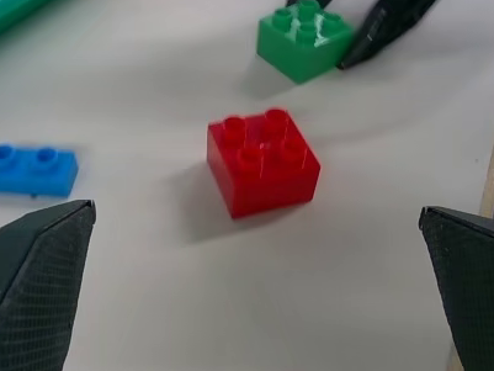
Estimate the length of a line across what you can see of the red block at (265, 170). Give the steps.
Actual span ≈ 3.6 cm
Edge pixels: (253, 116), (274, 209)
Span in pixels = √((274 − 253)² + (209 − 116)²) = 95 px
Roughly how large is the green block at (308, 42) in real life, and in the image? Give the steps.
Actual span ≈ 3.9 cm
Edge pixels: (271, 15), (336, 63)
Span in pixels = √((336 − 271)² + (63 − 15)²) = 81 px
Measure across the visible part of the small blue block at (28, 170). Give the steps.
Actual span ≈ 1.7 cm
Edge pixels: (27, 193), (29, 149)
Span in pixels = √((29 − 27)² + (193 − 149)²) = 44 px
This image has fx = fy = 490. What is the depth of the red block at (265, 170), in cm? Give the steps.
Distance from the camera = focal length × actual span ÷ span in pixels = 490 × 3.6 ÷ 95 = 18.6 cm
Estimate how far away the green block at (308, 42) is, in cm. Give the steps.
Distance from the camera = focal length × actual span ÷ span in pixels = 490 × 3.9 ÷ 81 = 23.6 cm
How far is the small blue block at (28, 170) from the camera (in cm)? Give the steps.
Distance from the camera = focal length × actual span ÷ span in pixels = 490 × 1.7 ÷ 44 = 18.9 cm
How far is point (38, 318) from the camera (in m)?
0.07
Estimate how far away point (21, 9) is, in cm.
24.9
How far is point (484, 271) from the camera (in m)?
0.08
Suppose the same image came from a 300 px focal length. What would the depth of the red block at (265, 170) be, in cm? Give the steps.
Distance from the camera = focal length × actual span ÷ span in pixels = 300 × 3.6 ÷ 95 = 11.4 cm
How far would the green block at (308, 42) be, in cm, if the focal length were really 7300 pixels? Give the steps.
Distance from the camera = focal length × actual span ÷ span in pixels = 7300 × 3.9 ÷ 81 = 351.5 cm
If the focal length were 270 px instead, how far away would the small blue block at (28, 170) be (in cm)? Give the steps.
Distance from the camera = focal length × actual span ÷ span in pixels = 270 × 1.7 ÷ 44 = 10.4 cm
